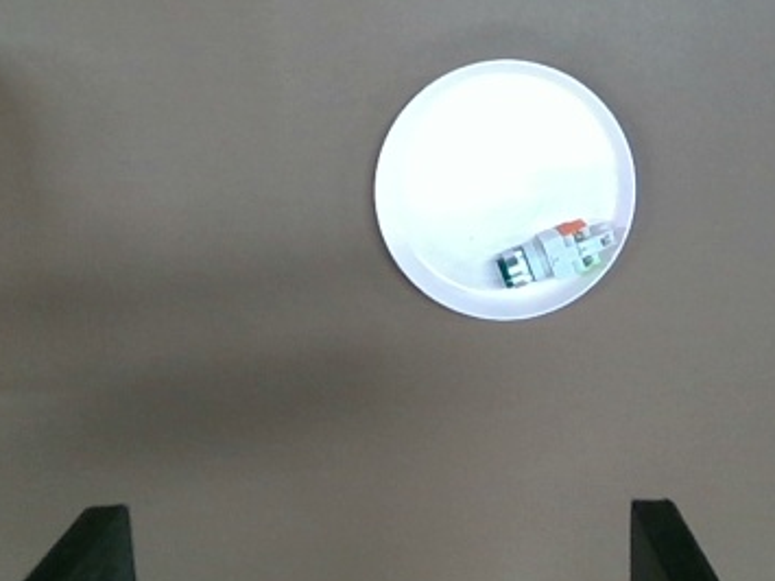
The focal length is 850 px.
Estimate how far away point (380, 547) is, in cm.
65.0
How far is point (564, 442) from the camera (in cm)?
64.0
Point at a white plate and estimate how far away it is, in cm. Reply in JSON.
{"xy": [503, 151], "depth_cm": 61.0}
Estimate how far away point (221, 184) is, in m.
0.62
